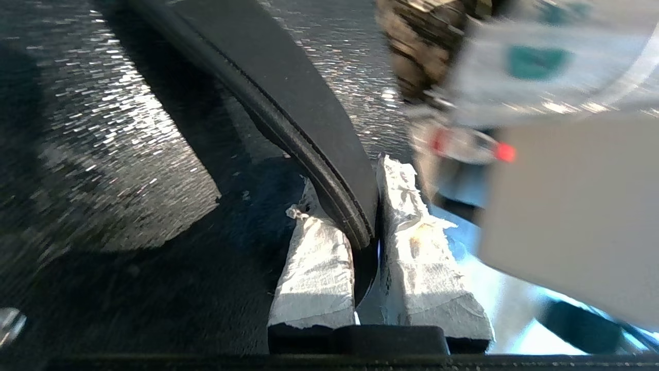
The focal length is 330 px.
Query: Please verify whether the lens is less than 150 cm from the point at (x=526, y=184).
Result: Yep
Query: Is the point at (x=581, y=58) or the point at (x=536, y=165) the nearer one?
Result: The point at (x=581, y=58)
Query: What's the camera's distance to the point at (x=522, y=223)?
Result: 67.2 cm
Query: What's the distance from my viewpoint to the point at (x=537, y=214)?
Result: 65.0 cm
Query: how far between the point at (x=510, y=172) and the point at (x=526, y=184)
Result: 4.0 cm
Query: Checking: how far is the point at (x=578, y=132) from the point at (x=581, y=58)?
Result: 16.9 cm
